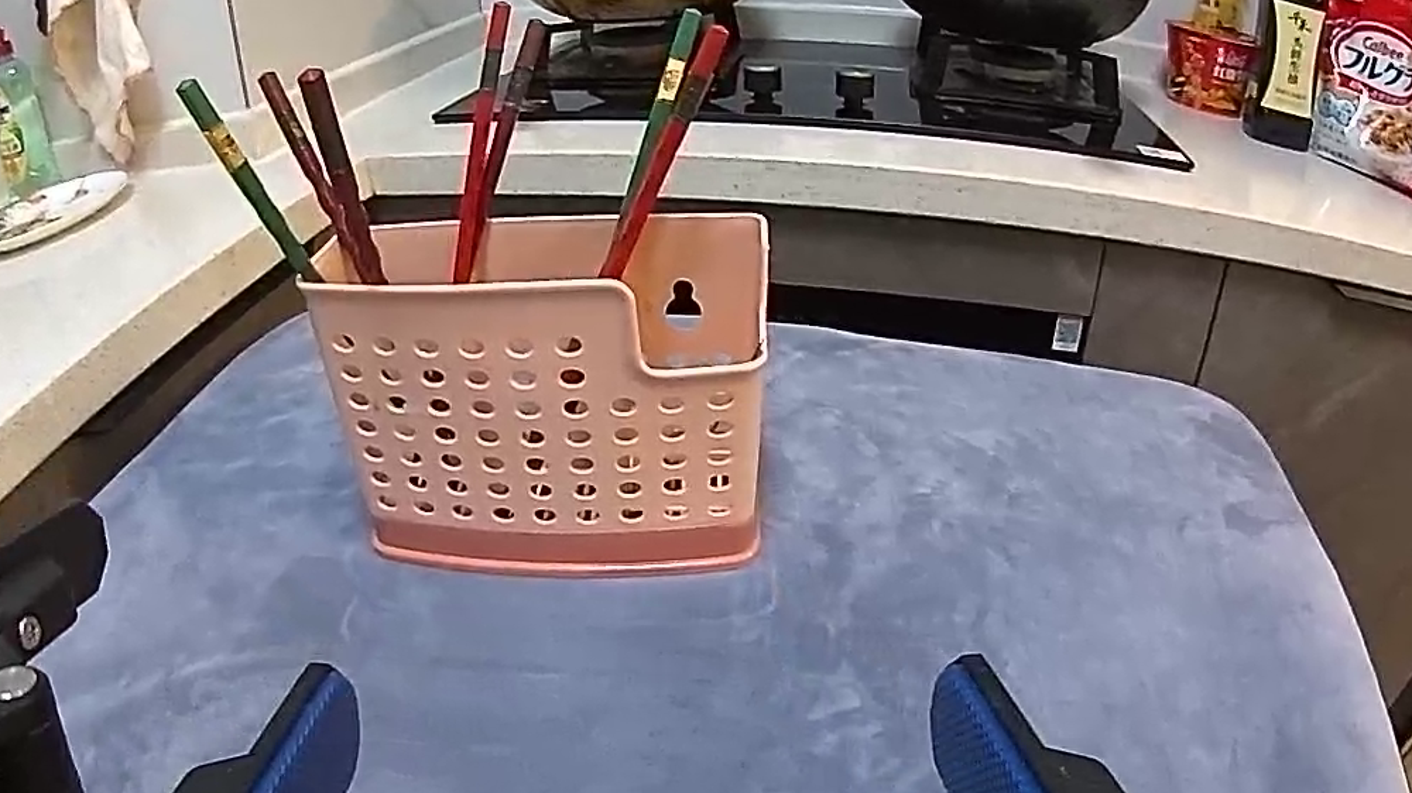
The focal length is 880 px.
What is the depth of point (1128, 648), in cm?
33.6
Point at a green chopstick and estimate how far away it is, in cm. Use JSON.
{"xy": [196, 102], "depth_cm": 26.0}
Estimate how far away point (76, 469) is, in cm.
49.6
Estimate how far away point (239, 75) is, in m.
0.77
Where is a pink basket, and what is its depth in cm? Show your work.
Location: (549, 421)
Edges: (336, 401), (761, 391)
Size in the image = √((761 − 336)² + (401 − 391)²) = 425 px
True size ≈ 17.8 cm
Depth = focal length × true size / size in the image = 880 × 17.8 / 425 = 36.9 cm
